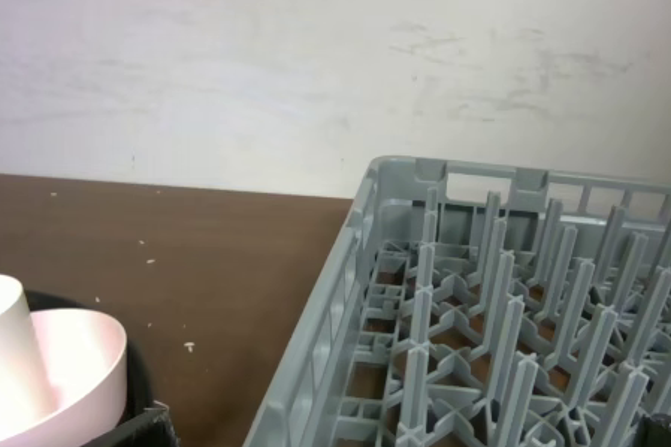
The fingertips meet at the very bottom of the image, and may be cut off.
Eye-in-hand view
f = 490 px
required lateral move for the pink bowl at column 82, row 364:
Left.
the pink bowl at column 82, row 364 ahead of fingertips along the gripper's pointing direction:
178 mm.
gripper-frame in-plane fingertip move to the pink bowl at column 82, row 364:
Left by 207 mm, down by 117 mm.
